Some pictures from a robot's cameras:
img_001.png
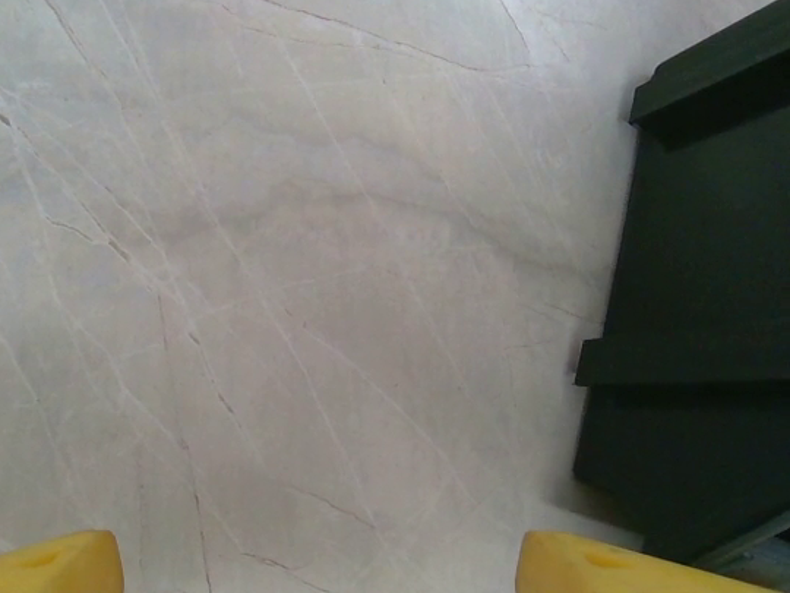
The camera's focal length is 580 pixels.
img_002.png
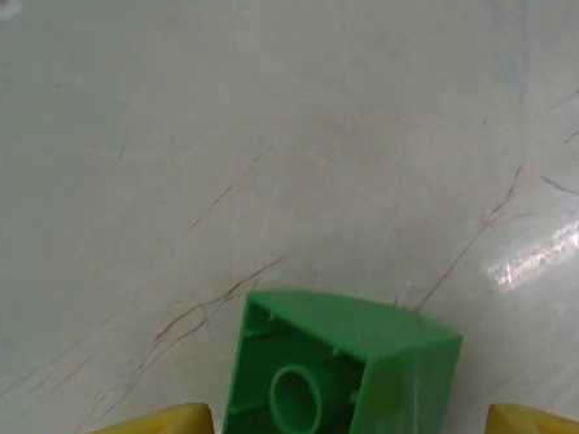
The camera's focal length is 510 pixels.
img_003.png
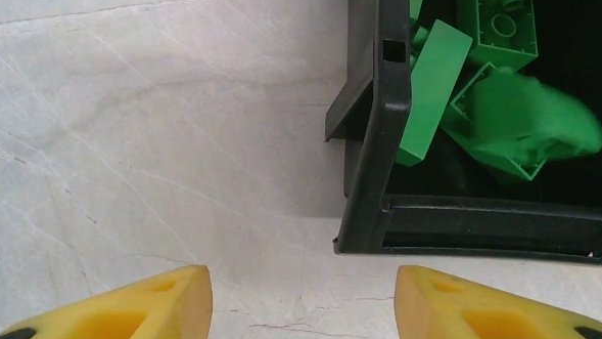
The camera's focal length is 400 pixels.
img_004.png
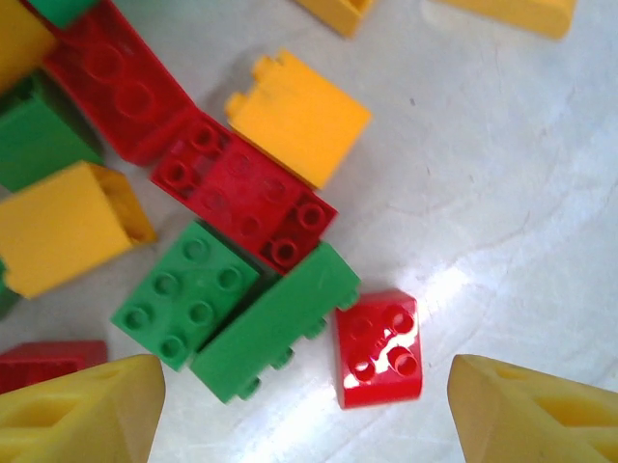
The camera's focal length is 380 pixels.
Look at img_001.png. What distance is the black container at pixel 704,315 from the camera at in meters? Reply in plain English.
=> I'd say 0.147 meters.
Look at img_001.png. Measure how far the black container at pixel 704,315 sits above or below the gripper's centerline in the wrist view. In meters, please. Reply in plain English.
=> Looks like 0.015 meters up.
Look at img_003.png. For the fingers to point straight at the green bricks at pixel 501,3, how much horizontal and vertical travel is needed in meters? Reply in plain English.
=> 0.095 meters right and 0.046 meters up to line up with the green bricks at pixel 501,3.
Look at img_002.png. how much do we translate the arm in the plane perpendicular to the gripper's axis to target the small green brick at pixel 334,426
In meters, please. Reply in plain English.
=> 0.003 meters left and 0.002 meters up, then it's aligned.
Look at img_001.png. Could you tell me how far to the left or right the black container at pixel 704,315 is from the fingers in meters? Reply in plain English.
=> For the black container at pixel 704,315: 0.100 meters right.
